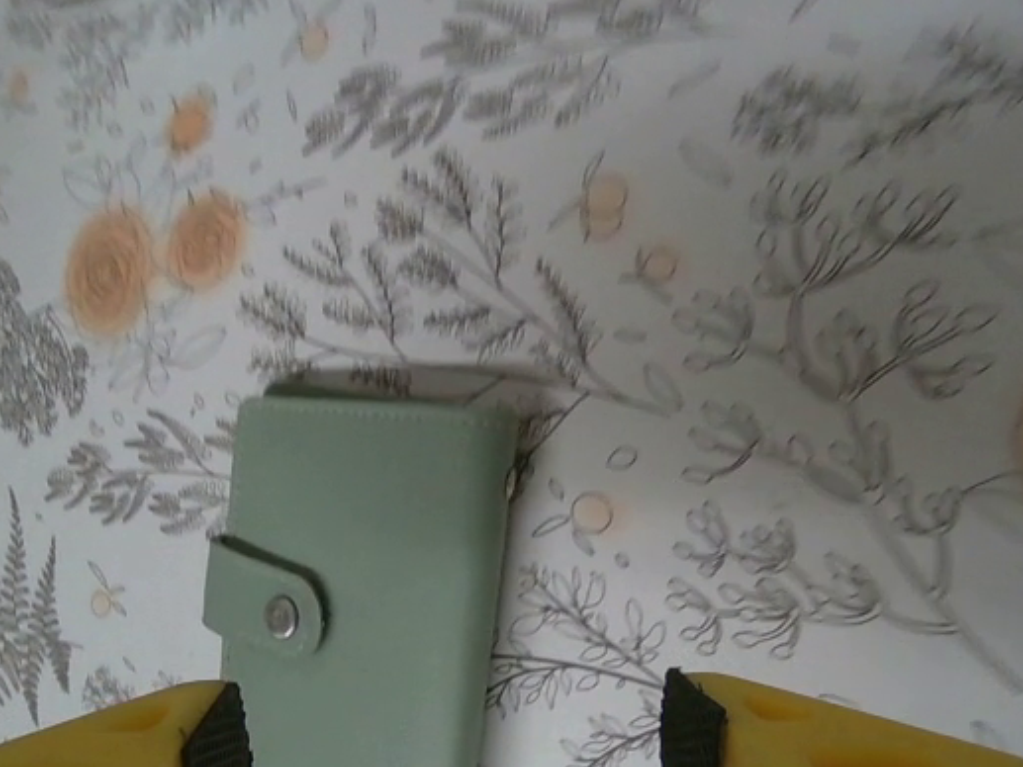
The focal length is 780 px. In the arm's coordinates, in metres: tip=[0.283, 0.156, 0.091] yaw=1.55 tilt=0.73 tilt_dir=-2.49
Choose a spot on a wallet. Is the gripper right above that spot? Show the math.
Wallet: pixel (371, 617)
Spot straight below the gripper: (634, 620)
Gap right in the image ≈ -0.053 m
Gap up in the image ≈ 0.000 m
Image right, in the arm's axes = (cos(yaw), sin(yaw)) = (cos(1.55), sin(1.55)) = (0.021, 1.000)
Image up, in the arm's axes = (-sin(yaw), cos(yaw)) = (-1.000, 0.021)
Move = gap right × image right + gap up × image up = -0.053 × (0.021, 1.000) + 0.000 × (-1.000, 0.021) = (-0.001, -0.053) m
Target = tip + move = (0.283, 0.156) + (-0.001, -0.053) = (0.282, 0.103) m
Length of the move = √((-0.001)² + (-0.053)²) = 0.053 m
Lined up (within 0.02 m)? 0.053 ≥ 0.02, so no
